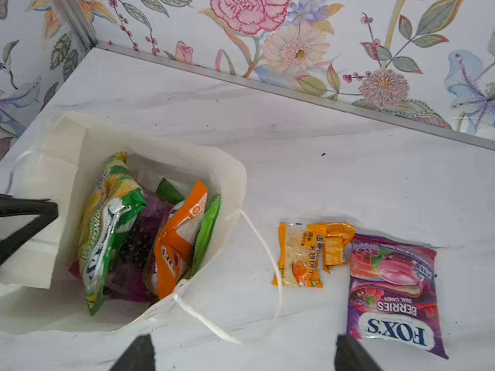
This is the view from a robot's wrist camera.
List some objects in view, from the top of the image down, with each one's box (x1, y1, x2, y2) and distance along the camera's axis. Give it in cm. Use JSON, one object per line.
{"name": "green snack bag", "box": [78, 152, 147, 315], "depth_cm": 31.9}
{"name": "orange snack bag", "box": [144, 181, 208, 299], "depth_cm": 34.5}
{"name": "green snack bag", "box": [188, 194, 221, 278], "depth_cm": 34.1}
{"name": "orange snack bag", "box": [278, 223, 326, 288], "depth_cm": 48.8}
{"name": "orange snack bag", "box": [318, 223, 356, 273], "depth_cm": 50.3}
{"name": "purple snack bag", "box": [346, 234, 448, 359], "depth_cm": 43.7}

